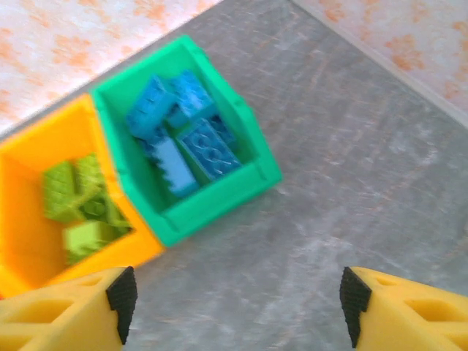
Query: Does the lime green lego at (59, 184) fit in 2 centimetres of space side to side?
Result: No.
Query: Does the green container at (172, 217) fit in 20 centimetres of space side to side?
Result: Yes.
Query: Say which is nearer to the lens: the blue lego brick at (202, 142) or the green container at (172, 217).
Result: The green container.
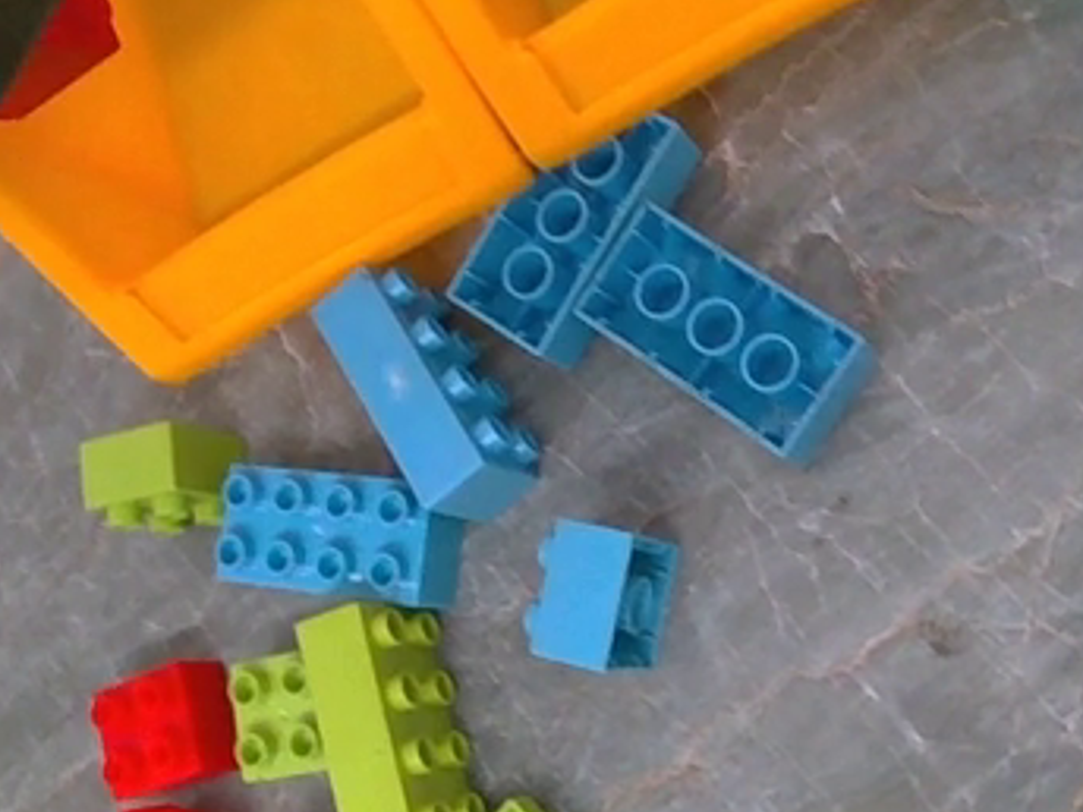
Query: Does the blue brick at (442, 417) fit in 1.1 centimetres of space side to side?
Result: No.
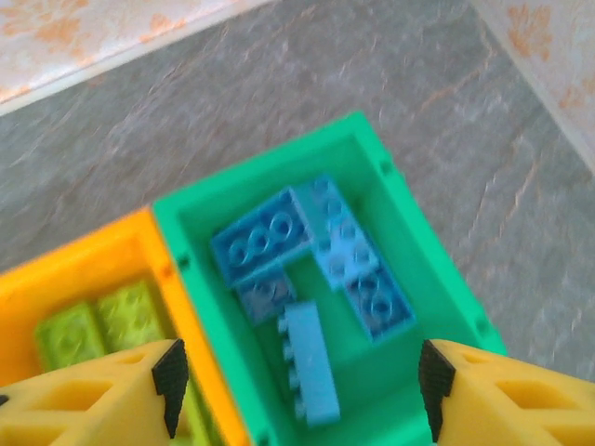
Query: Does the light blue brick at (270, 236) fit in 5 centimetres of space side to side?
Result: Yes.
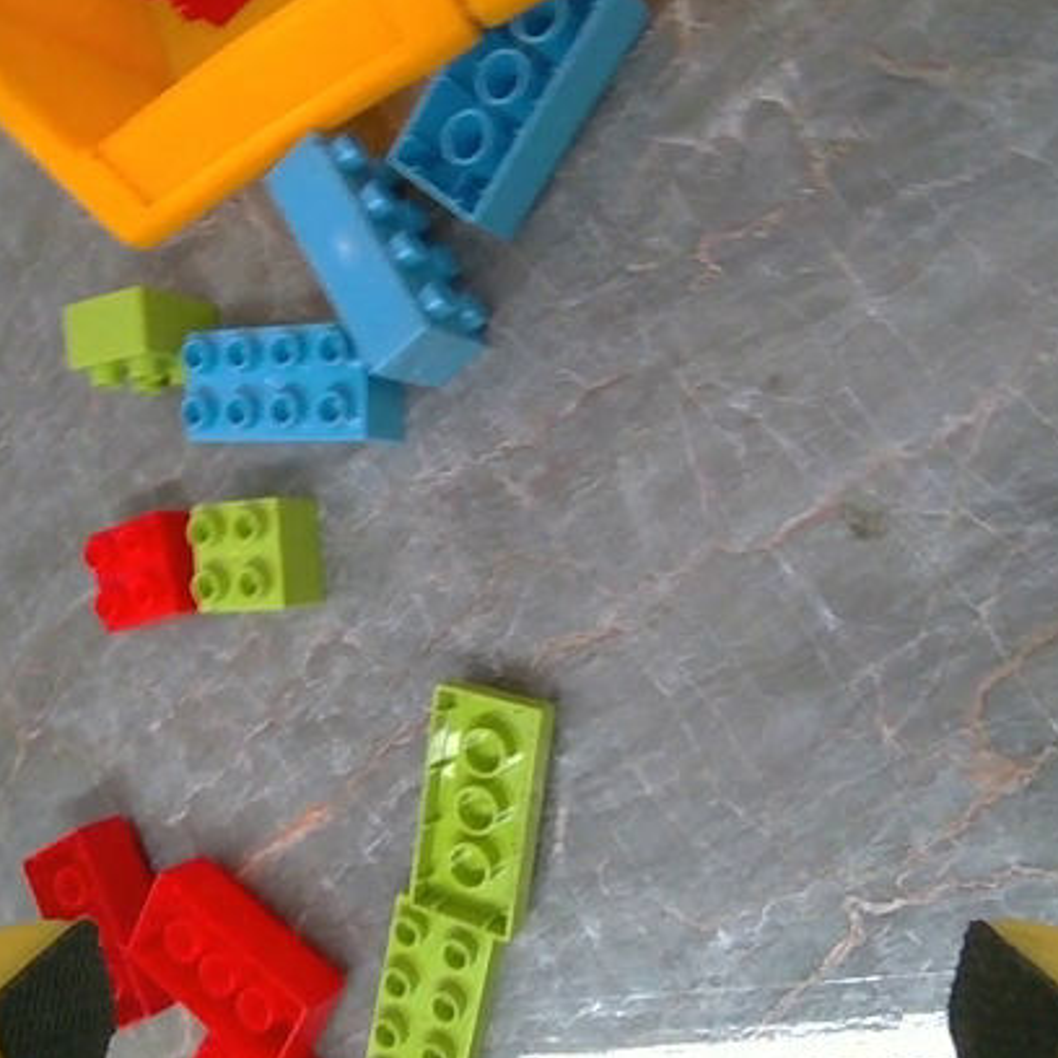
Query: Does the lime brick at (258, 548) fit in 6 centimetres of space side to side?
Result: Yes.
